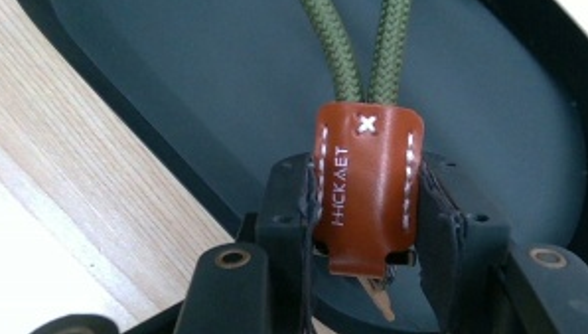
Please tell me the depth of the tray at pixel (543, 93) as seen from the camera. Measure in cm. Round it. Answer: Approximately 18 cm.
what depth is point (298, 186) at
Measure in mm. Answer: Approximately 87 mm.
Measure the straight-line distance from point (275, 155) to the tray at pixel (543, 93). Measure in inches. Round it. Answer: Approximately 5 in.
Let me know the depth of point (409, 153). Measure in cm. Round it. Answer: Approximately 9 cm.
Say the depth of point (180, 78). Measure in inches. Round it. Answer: Approximately 8 in.
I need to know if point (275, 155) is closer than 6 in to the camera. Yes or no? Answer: No.
